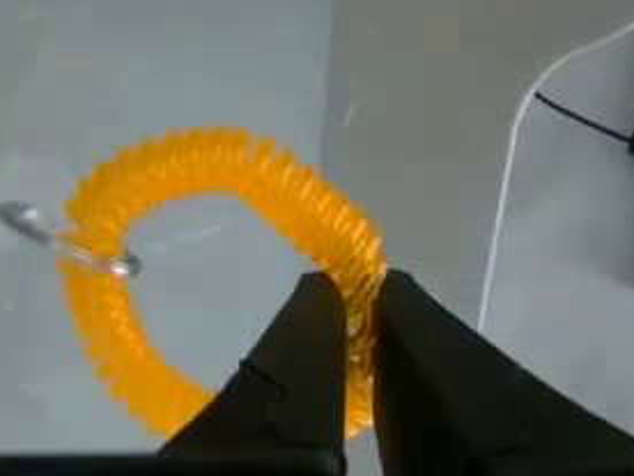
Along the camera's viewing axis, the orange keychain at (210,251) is 188 mm out.
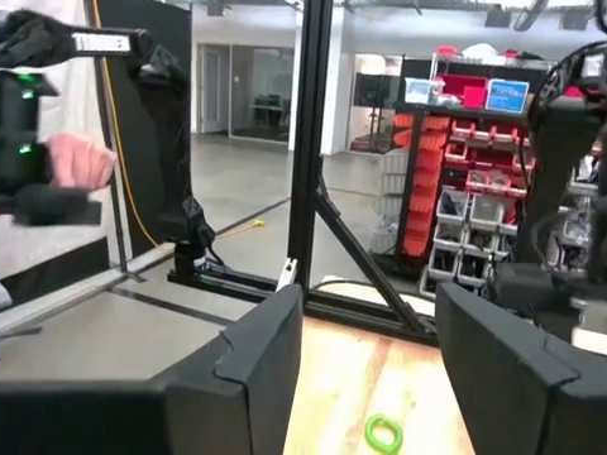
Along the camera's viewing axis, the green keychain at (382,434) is 499 mm out.
